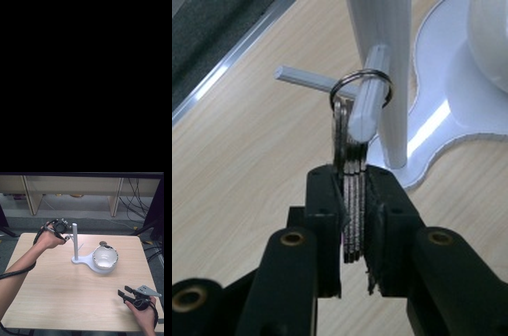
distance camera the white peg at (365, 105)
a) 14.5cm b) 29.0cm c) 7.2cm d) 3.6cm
c)
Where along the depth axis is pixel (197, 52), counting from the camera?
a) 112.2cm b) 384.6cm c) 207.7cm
a)
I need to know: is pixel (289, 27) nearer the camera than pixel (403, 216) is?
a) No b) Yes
a)
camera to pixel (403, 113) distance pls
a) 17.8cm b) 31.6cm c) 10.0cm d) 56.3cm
a)
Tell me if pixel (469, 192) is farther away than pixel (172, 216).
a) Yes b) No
b)
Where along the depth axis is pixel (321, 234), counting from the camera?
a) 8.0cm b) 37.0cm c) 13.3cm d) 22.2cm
a)
